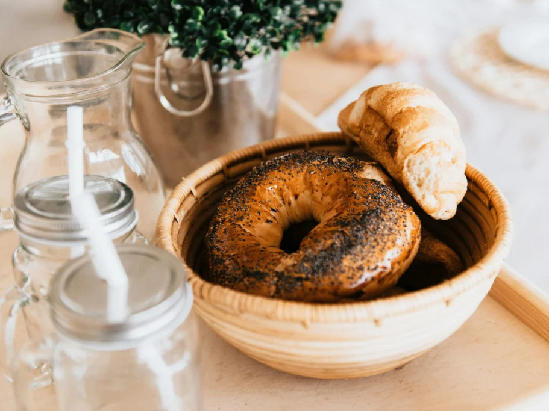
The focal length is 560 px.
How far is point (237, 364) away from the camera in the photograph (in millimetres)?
578

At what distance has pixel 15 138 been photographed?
3.36ft

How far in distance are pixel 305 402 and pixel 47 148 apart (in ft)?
1.24

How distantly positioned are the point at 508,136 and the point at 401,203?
79 centimetres

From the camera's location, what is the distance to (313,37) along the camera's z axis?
93cm

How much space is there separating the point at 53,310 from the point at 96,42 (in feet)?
1.31

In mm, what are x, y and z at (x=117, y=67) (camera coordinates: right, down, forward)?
(-161, -142, 568)

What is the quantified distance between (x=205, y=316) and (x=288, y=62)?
1.19 m

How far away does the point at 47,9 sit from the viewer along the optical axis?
1.72 metres

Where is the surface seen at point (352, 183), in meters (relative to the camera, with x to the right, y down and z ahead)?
(0.08, -0.02, 0.57)

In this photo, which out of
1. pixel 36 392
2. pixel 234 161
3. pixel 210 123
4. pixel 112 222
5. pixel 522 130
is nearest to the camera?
pixel 112 222

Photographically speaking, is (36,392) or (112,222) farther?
(36,392)

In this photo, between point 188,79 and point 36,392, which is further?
point 188,79

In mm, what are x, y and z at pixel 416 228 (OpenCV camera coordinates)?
(135, 22, 531)

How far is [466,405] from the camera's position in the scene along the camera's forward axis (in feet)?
1.72

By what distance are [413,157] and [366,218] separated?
0.33 feet

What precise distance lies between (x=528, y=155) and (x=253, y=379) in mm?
867

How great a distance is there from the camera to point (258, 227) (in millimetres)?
576

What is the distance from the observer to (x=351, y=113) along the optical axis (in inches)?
26.2

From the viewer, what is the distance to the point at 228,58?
2.42 feet

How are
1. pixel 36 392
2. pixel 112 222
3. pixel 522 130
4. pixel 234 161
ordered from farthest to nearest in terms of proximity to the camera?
1. pixel 522 130
2. pixel 234 161
3. pixel 36 392
4. pixel 112 222

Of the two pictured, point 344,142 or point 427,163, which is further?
point 344,142

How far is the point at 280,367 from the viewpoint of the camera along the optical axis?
51 centimetres
